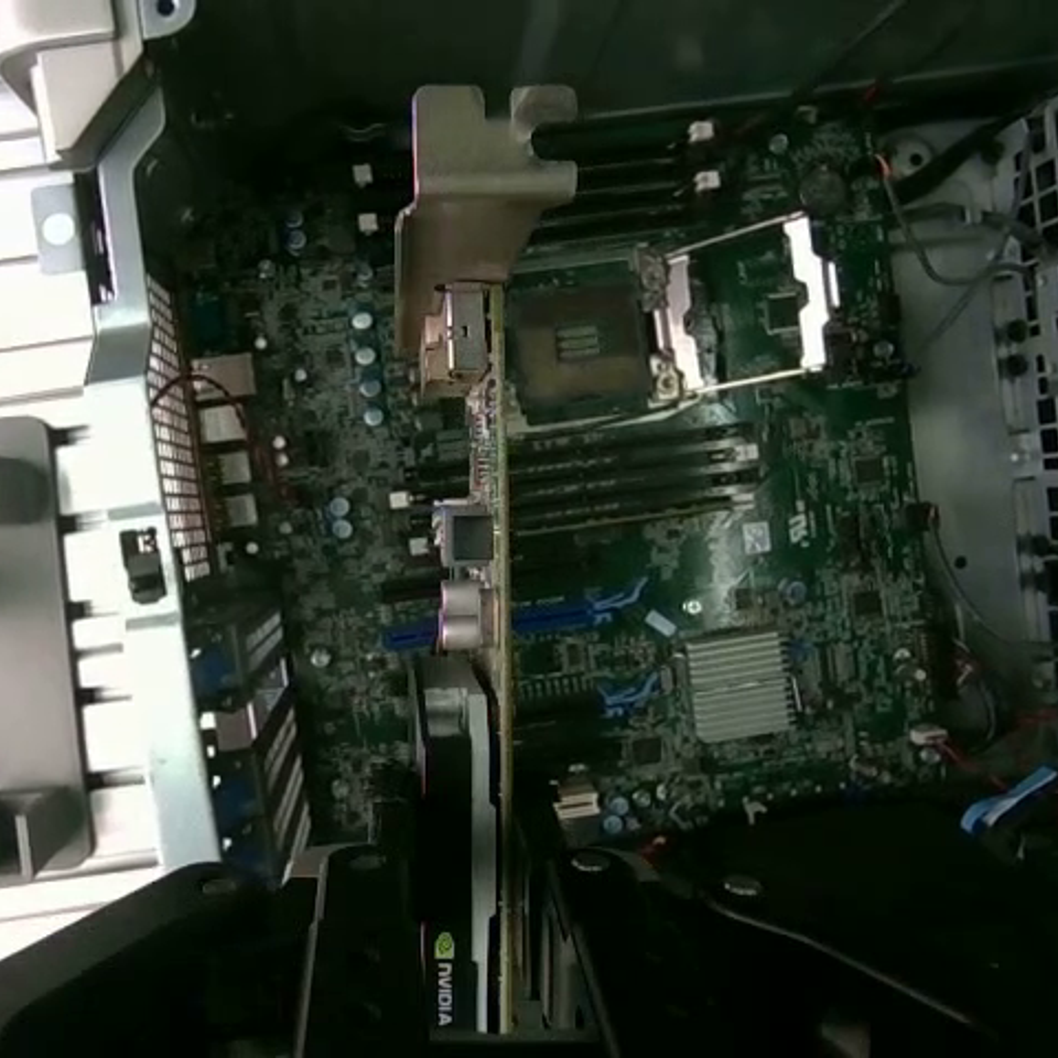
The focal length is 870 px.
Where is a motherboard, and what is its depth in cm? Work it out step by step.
Position in the image: (713, 556)
Edge pixels: (247, 548), (910, 449)
Size in pixels = sqrt((910 - 247)^2 + (548 - 449)^2) = 670 px
Physical size ≈ 29.3 cm
Depth = focal length * physical size / size in pixels = 870 * 29.3 / 670 = 38.0 cm
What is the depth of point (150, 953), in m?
0.09
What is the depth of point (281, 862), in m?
0.29
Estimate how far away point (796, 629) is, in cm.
38.2
